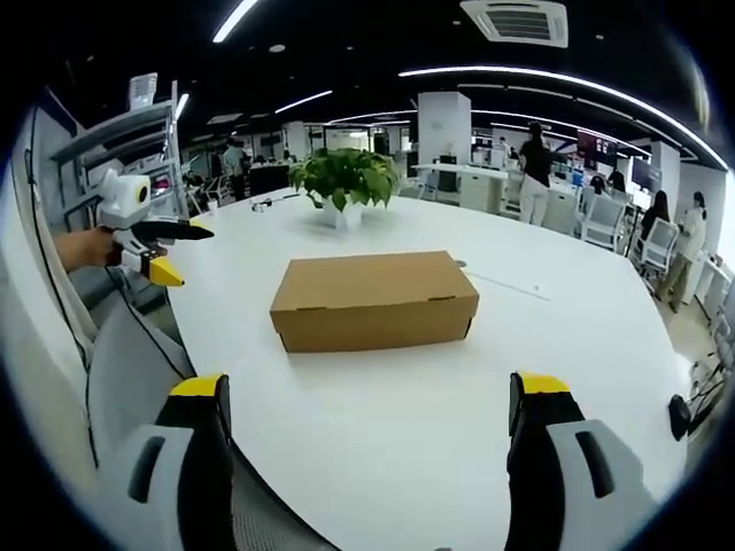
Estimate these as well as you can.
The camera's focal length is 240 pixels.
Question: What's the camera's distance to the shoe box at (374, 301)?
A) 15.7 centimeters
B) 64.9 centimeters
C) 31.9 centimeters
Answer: C

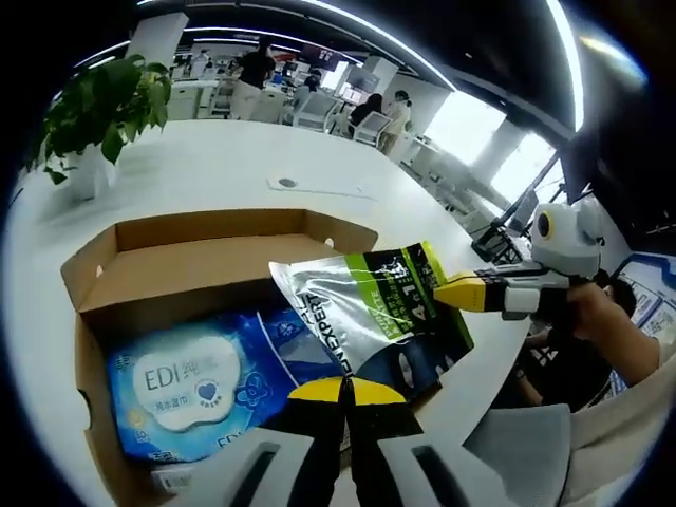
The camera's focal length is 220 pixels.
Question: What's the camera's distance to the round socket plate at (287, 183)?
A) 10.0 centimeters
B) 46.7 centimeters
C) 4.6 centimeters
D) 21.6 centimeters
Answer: B

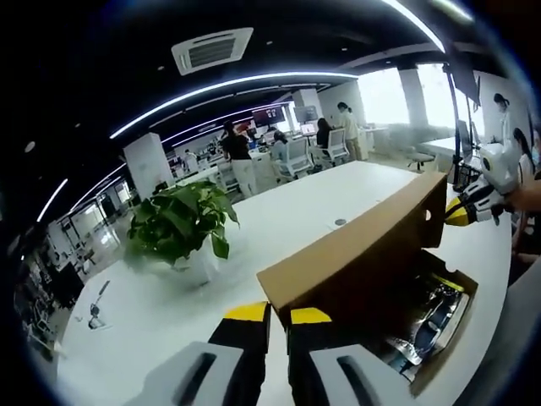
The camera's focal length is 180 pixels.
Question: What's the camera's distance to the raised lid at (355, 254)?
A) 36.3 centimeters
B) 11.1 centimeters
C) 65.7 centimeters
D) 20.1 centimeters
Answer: B

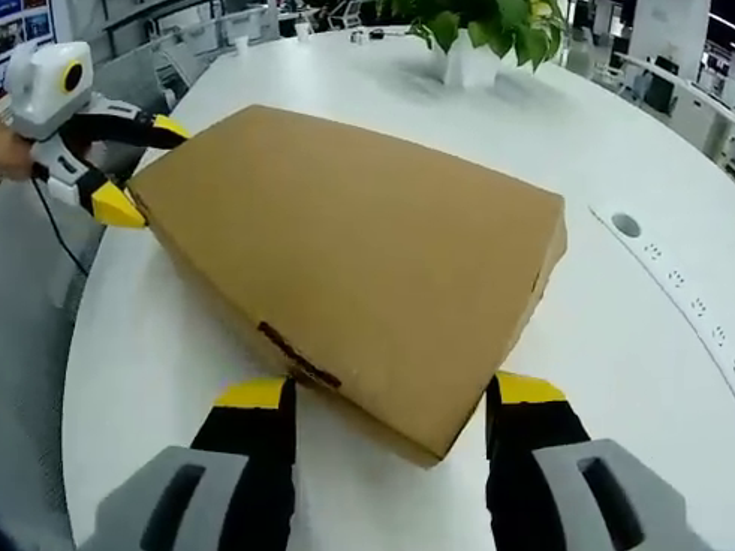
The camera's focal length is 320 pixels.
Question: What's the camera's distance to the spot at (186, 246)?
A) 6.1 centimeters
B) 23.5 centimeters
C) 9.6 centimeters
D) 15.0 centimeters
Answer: D

